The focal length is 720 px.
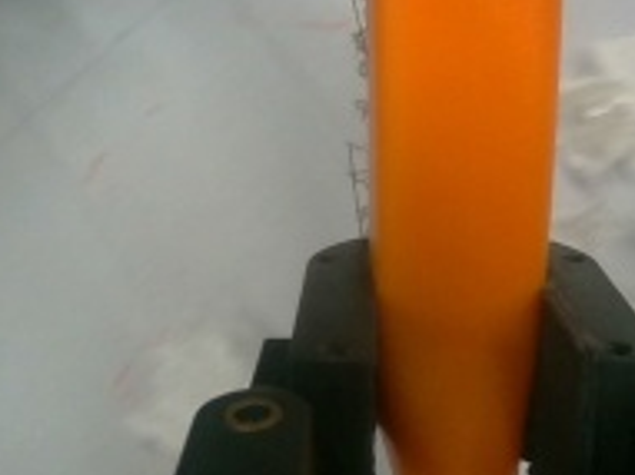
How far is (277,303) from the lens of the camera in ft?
0.79

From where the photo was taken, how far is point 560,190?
8.65 inches

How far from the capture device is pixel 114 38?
295mm

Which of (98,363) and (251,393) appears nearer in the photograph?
(251,393)

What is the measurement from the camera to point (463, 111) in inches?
3.26

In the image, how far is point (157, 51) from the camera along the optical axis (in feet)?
0.94

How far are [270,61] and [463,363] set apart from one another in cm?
20.0

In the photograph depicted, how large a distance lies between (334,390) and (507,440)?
0.094 feet

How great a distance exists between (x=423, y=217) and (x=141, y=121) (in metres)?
0.21

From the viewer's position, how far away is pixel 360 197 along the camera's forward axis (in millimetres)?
241

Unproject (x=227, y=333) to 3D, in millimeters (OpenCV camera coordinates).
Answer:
(-29, 32, 242)

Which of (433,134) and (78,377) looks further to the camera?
(78,377)

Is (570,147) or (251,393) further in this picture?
(570,147)

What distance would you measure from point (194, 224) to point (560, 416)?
194mm

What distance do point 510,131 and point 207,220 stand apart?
18.5 cm

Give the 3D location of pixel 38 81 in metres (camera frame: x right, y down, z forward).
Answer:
(-0.111, -0.062, 0.301)

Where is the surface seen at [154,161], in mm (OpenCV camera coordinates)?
(-59, -28, 272)

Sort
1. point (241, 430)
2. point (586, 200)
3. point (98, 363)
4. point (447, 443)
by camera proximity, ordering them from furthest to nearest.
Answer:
point (98, 363) > point (586, 200) > point (447, 443) > point (241, 430)

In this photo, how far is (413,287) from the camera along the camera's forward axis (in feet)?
0.29

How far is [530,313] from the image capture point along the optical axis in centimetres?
8.8

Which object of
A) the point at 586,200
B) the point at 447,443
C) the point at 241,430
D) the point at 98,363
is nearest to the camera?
the point at 241,430

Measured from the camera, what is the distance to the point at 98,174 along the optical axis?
0.914 ft
